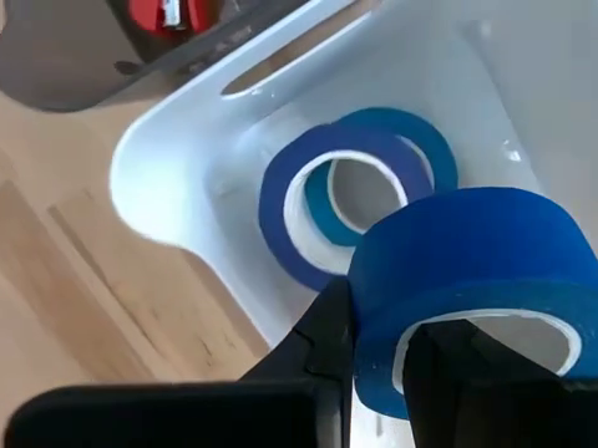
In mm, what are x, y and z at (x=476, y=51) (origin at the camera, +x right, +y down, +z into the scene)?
(72, -70, 156)

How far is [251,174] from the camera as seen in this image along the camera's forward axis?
185 millimetres

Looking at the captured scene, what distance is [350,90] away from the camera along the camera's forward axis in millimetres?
169

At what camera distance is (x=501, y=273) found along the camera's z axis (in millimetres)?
71

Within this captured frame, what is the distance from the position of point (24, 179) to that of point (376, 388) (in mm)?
200

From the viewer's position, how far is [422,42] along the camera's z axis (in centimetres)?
15.9

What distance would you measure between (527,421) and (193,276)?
18.7cm

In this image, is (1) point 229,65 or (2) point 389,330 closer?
(2) point 389,330

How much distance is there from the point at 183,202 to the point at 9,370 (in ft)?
0.591

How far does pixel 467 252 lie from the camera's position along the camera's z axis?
0.075 meters

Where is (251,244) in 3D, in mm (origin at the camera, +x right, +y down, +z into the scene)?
(-20, 9, 173)

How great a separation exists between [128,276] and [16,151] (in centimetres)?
7.9

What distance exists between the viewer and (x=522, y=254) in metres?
0.073

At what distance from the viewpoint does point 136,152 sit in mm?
114

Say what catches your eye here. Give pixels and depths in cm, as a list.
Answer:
- dark blue tape roll (294, 230): 14.5 cm
- white bin (170, 187): 13.7 cm

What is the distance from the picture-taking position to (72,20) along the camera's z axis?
18.6 cm

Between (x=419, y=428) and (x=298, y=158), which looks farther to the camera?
(x=298, y=158)

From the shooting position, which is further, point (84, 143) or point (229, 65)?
point (84, 143)
